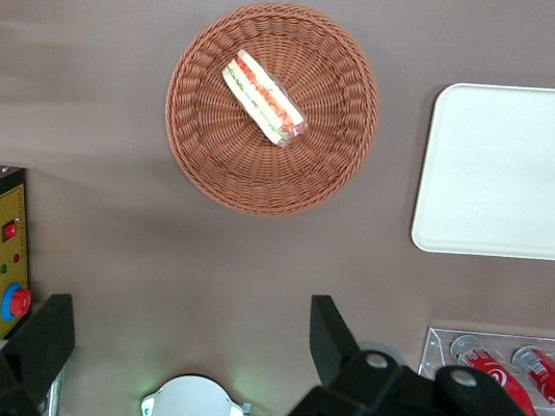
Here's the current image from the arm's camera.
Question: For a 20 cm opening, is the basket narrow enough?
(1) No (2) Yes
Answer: 1

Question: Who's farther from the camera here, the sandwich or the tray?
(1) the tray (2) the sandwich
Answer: 1

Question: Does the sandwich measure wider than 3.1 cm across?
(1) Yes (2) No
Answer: 1

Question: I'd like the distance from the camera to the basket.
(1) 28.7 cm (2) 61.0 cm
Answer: 2

